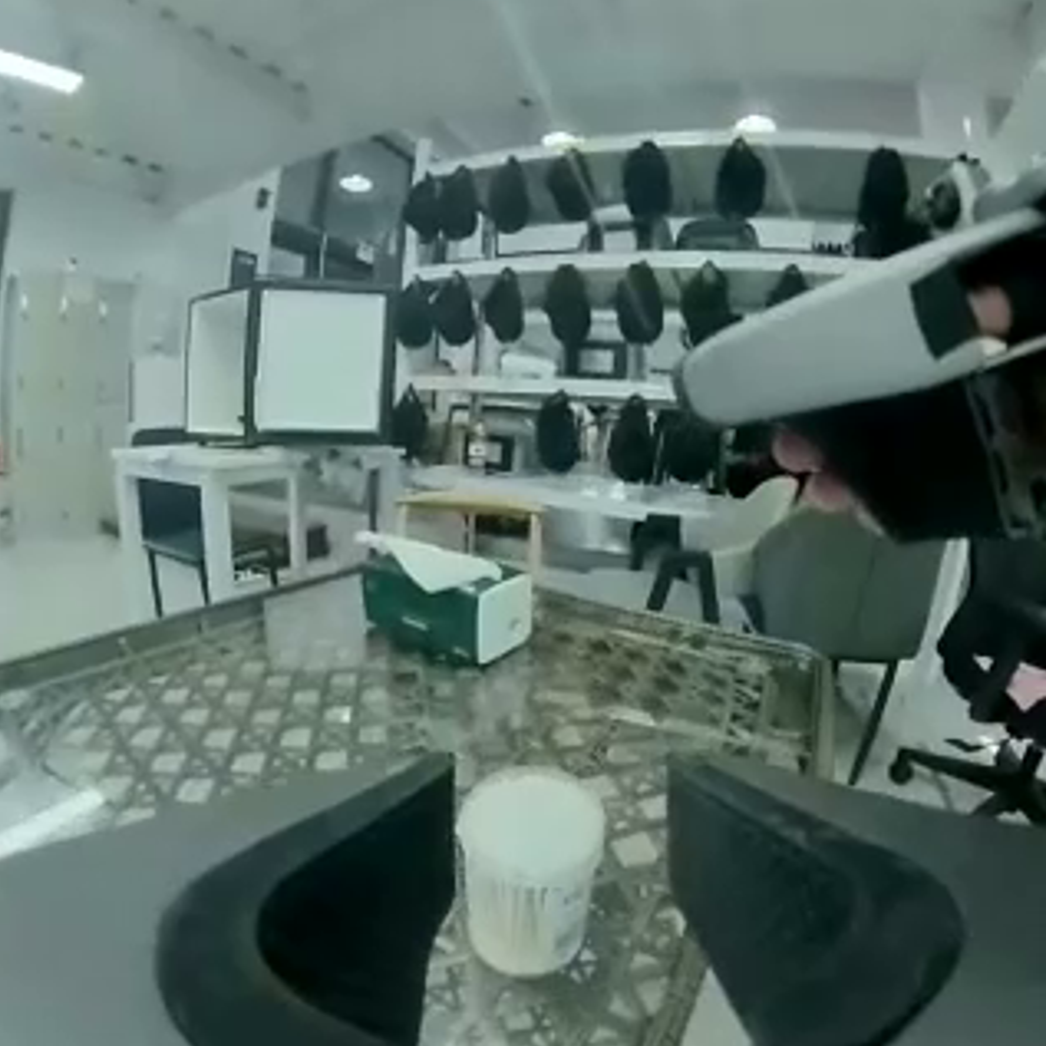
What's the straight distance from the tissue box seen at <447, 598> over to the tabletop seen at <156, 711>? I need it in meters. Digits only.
0.267
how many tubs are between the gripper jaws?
Just one
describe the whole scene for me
Two dark gripper jaws are on either side of a white lidded tub on a table with a lattice pattern, and a green and white box with a tissue sticking out sits further back. Behind the table there are chairs, a white table holding a black-framed box with white panels, and shelves hung with rows of dark items. Part of another device, light grey and black, comes in from the right with fingers visible on it.
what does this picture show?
A gripper's view of a patterned table in a bright room, with a small white container between the jaws and shelves of dark hanging items in the background.
